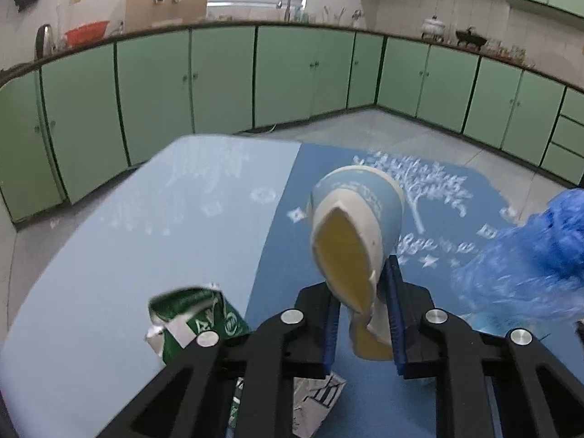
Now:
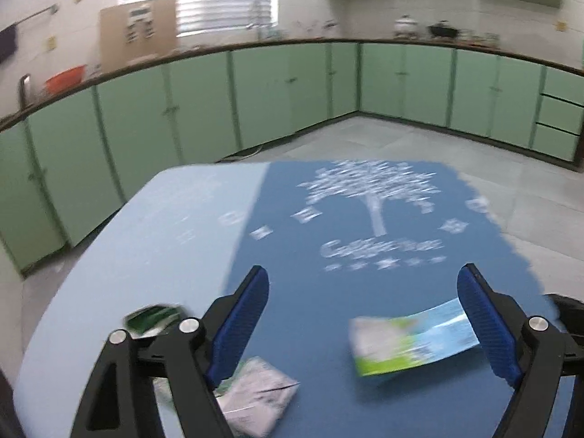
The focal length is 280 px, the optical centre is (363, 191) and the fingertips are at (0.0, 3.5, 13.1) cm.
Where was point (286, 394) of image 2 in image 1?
[333, 394]
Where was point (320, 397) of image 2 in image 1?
[365, 400]
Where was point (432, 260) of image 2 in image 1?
[468, 263]
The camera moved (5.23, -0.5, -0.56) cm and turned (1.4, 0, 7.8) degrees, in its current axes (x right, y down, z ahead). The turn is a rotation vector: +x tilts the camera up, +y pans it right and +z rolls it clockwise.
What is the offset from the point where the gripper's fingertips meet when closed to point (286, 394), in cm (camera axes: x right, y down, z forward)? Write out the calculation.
Same point in image 1: (333, 394)
Lens distortion: too large to triangulate
Depth ≈ 14.3 cm
Right of the camera ≈ -5.1 cm
Down from the camera ≈ 13.4 cm
From the fingertips = (right, down, depth) - fingertips = (-5.1, 13.4, 14.3) - (0.0, 3.5, 13.1) = (-5.1, 9.9, 1.2) cm
Between the fingers? no
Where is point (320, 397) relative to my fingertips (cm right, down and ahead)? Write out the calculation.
Same point in image 1: (365, 400)
Lens distortion: too large to triangulate
Depth ≈ 15.7 cm
Right of the camera ≈ -3.0 cm
Down from the camera ≈ 14.6 cm
From the fingertips = (right, down, depth) - fingertips = (-3.0, 14.6, 15.7) - (0.0, 3.5, 13.1) = (-3.0, 11.1, 2.6) cm
Between the fingers? no
